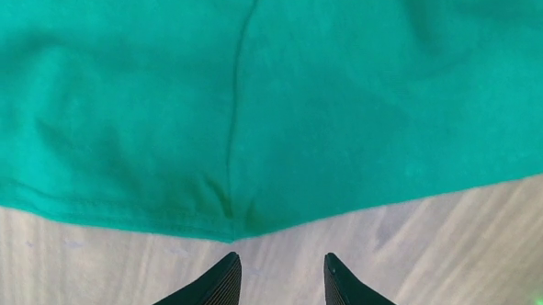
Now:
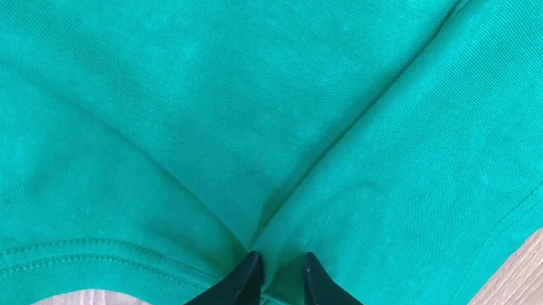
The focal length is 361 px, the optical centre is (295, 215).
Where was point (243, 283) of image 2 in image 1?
on the gripper
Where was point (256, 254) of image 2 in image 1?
on the gripper
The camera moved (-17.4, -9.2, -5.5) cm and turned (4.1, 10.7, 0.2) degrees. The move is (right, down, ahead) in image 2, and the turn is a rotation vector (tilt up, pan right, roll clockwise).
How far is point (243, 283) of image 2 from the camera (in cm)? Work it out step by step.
Same point in image 1: it moves with the camera, so can't triangulate
Depth by eye ≈ 10.7 cm
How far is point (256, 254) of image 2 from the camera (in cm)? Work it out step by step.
Same point in image 1: it moves with the camera, so can't triangulate
Depth by eye ≈ 14.1 cm
